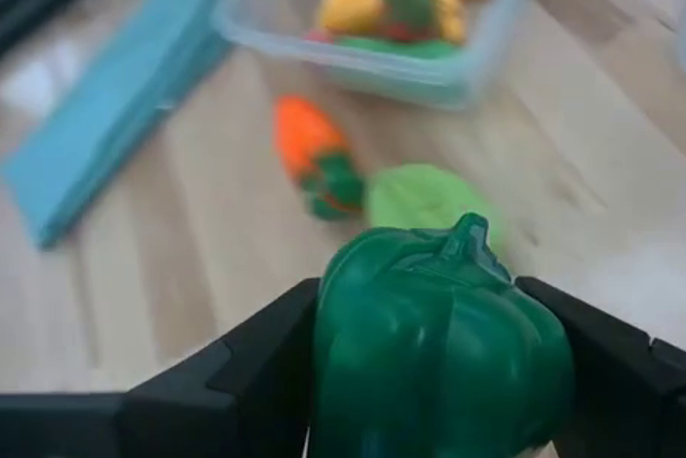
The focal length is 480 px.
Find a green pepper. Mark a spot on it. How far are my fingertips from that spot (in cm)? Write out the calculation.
Where the fingertips would meet: at (421, 295), depth ≈ 10.9 cm
Green pepper: at (446, 380), depth ≈ 6.8 cm
Forward = object depth − fingertip depth = 6.8 − 10.9 = -4.1 cm
Right of the fingertips ≈ 0.0 cm
Down from the fingertips ≈ 0.5 cm
Total distance = √(forward² + right² + down²) = √((-4.1)² + 0.0² + 0.5²) = 4.1 cm
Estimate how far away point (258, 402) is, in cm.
6.4
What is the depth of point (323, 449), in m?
0.075
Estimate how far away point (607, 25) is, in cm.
26.6
